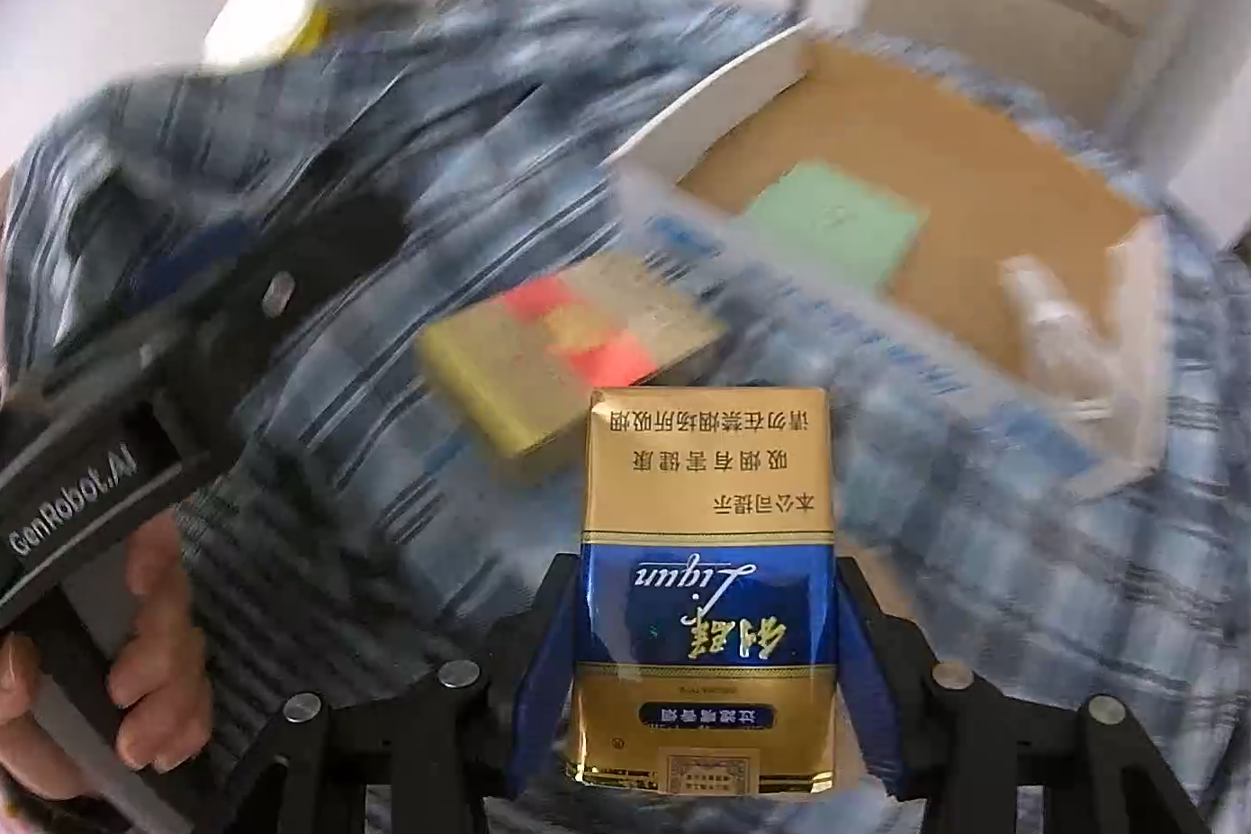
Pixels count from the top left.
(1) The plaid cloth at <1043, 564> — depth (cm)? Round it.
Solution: about 18 cm
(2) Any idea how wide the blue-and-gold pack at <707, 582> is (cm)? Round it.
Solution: about 5 cm
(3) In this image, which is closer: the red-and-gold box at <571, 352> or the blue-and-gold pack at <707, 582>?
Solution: the blue-and-gold pack
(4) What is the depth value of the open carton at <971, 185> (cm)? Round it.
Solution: about 26 cm
